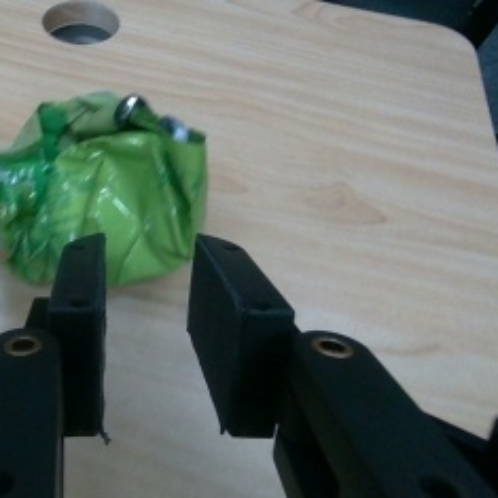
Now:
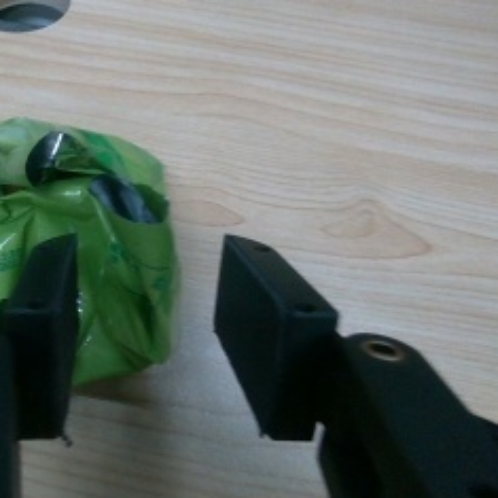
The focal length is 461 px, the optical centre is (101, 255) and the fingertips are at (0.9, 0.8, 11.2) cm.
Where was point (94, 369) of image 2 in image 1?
[137, 271]
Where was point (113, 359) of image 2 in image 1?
[152, 262]
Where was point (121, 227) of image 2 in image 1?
[171, 157]
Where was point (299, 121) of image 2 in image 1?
[293, 125]
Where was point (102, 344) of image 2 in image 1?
[147, 249]
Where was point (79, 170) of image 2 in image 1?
[145, 123]
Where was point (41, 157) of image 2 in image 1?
[122, 111]
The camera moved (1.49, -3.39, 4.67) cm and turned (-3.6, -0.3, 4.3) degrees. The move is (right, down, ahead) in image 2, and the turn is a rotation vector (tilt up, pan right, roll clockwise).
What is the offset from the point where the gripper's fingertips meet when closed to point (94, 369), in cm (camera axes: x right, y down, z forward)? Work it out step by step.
Match in image 1: (137, 271)
Lens distortion: small
Corrected for the turn = (137, 271) rotated by (3.6, 0.3, -4.3) degrees = (139, 239)
Shift in y = 239 - 369 = -130 px
Pixels from centre = 239 - 255 = -16 px
Depth = (focal length * move down - pixels from centre * move ahead) / shift = (461 * (-3.39) - (-16) * 4.67) / (-130) = (-1562.79 - (-74.72)) / (-130) = -1488.07 / (-130) = 11.4 cm
Right of the camera = (x - centre x) * depth / focal length = (94 - 101) * 11.4 / 461 = -0.2 cm
Down from the camera = (y - centre y) * depth / focal length = (369 - 255) * 11.4 / 461 = 2.8 cm
From the fingertips = (right, down, depth) - fingertips = (-0.2, 2.8, 11.4) - (0.9, 0.8, 11.2) = (-1.1, 2.0, 0.2) cm
Between the fingers? no
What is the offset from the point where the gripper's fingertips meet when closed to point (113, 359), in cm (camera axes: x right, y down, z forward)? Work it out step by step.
Match in image 1: (152, 262)
Lens distortion: small
Corrected for the turn = (152, 262) rotated by (3.6, 0.3, -4.3) degrees = (154, 229)
Shift in y = 229 - 359 = -130 px
Pixels from centre = 229 - 255 = -26 px
Depth = (focal length * move down - pixels from centre * move ahead) / shift = (461 * (-3.39) - (-26) * 4.67) / (-130) = (-1562.79 - (-121.42)) / (-130) = -1441.37 / (-130) = 11.1 cm
Right of the camera = (x - centre x) * depth / focal length = (113 - 101) * 11.1 / 461 = 0.3 cm
Down from the camera = (y - centre y) * depth / focal length = (359 - 255) * 11.1 / 461 = 2.5 cm
From the fingertips = (right, down, depth) - fingertips = (0.3, 2.5, 11.1) - (0.9, 0.8, 11.2) = (-0.6, 1.7, -0.1) cm
Between the fingers? maybe
